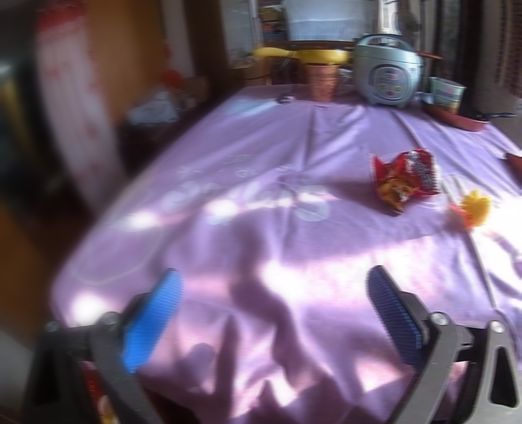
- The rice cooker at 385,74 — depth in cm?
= 47.6
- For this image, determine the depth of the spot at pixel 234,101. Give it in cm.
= 69.0
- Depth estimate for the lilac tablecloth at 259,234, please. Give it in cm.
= 25.6
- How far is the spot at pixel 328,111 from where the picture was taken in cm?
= 54.3
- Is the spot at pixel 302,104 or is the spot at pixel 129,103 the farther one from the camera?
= spot at pixel 129,103
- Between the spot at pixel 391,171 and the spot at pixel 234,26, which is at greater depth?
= spot at pixel 234,26
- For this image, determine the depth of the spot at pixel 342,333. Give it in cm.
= 14.6
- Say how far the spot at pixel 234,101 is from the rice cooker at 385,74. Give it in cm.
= 46.7
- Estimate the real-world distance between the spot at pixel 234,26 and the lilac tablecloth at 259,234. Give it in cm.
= 277.9
